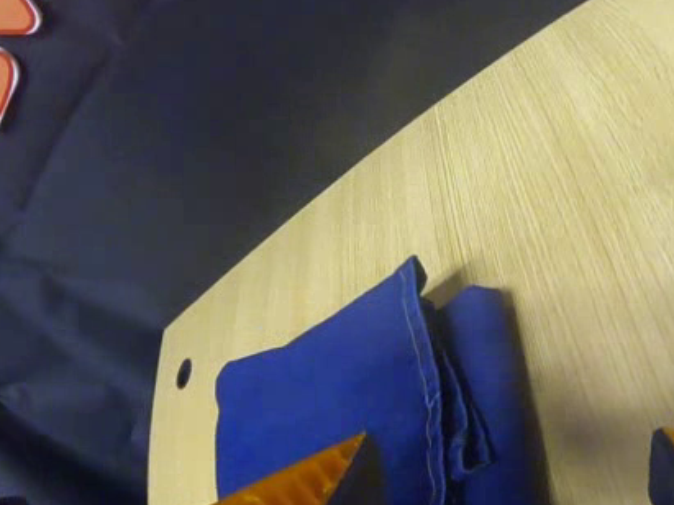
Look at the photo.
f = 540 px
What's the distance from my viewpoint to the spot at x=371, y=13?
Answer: 42.5 cm
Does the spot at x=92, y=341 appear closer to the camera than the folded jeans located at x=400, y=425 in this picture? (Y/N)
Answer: N
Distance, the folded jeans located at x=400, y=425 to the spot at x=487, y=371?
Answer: 6.4 cm
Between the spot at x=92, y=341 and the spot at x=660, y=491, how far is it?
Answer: 99.0 cm
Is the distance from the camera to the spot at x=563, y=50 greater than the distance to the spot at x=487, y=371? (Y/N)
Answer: Y
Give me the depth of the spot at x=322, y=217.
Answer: 62.0 cm
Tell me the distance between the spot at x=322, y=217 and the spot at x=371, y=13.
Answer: 27.6 cm
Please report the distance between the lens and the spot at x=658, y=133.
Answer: 29.6 cm
